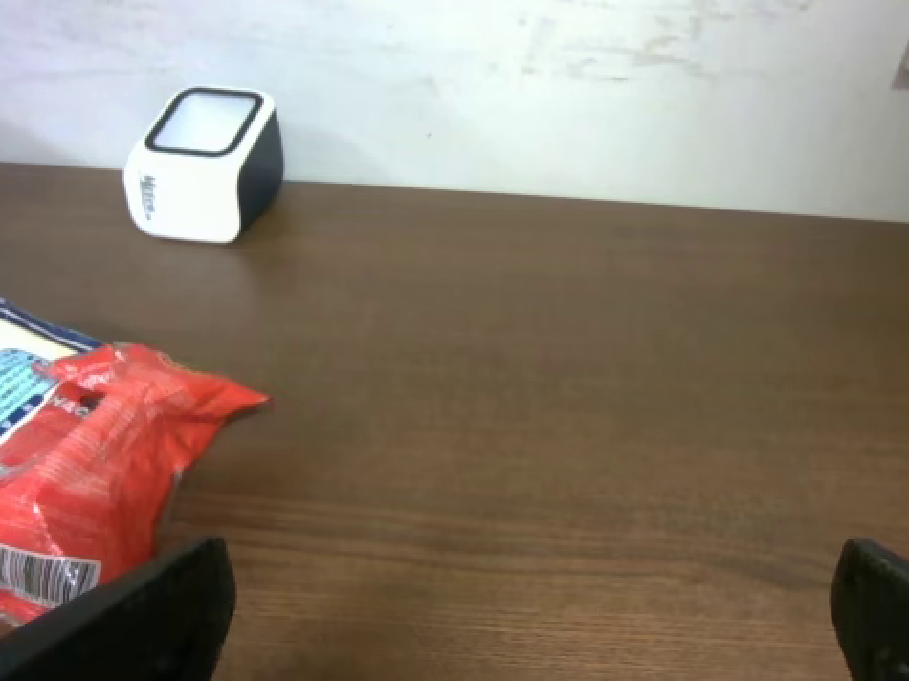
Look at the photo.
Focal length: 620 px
- forward distance from the gripper tips along the tool axis to the white barcode label near (44, 580) (centimeters): 9.5
- horizontal and vertical end effector correction for the white barcode label near (44, 580) (centimeters; use signs: + is right and down): -17.8, 10.1
